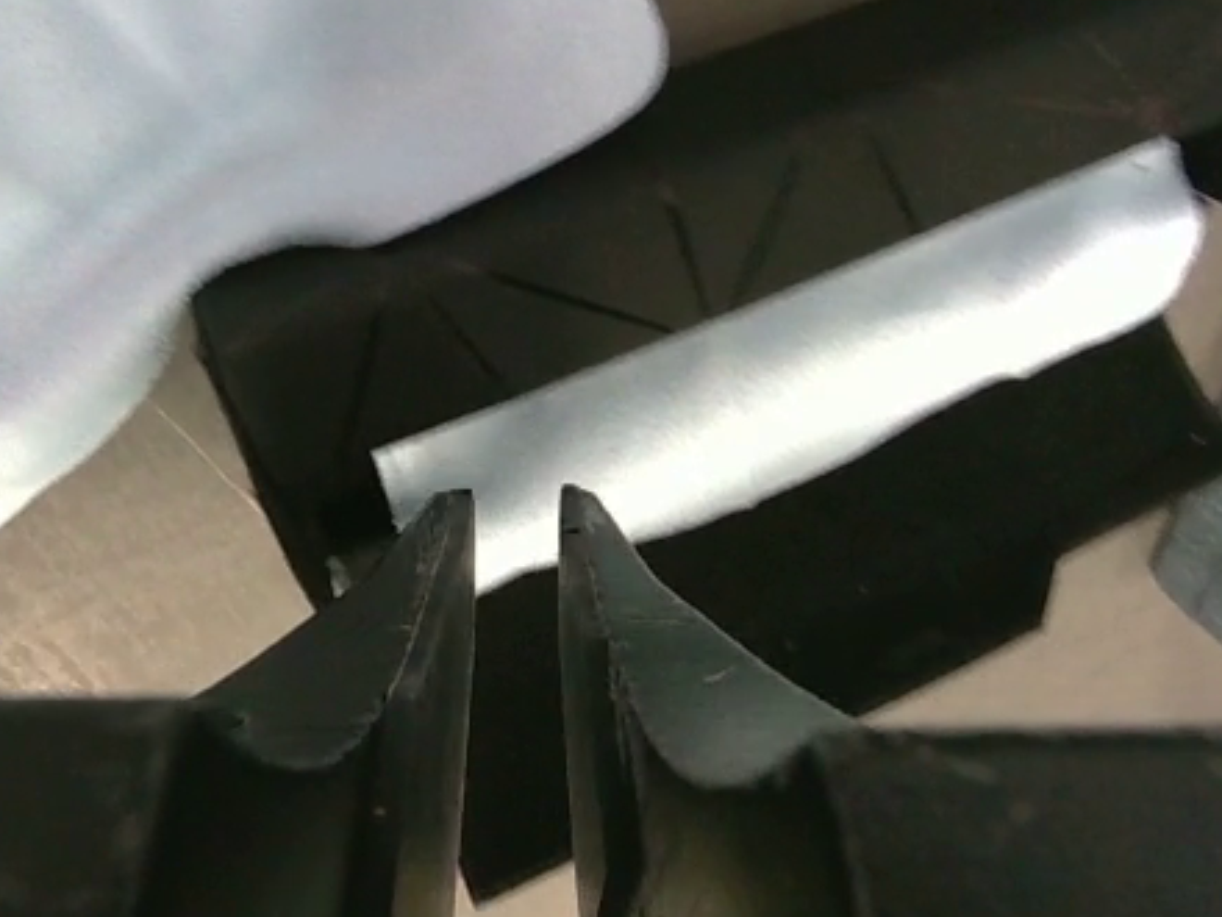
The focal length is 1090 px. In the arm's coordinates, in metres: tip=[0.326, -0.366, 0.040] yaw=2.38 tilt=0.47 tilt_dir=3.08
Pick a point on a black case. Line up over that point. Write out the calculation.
Black case: at (1203, 18)
Spot straight below the gripper: (477, 458)
Offset right in the image ≈ 0.093 m
Offset up in the image ≈ 0.059 m
Image right, in the arm's axes = (cos(yaw), sin(yaw)) = (cos(2.38), sin(2.38)) = (-0.724, 0.690)
Image up, in the arm's axes = (-sin(yaw), cos(yaw)) = (-0.690, -0.724)
Move = offset right · image right + offset up · image up = 0.093 · (-0.724, 0.690) + 0.059 · (-0.690, -0.724) = (-0.108, 0.021) m
Target = tip + move = (0.326, -0.366) + (-0.108, 0.021) = (0.218, -0.345) m
Length of the move = √((-0.108)² + 0.021²) = 0.110 m
Already lined up (within 0.02 m)? 0.110 ≥ 0.02, so no
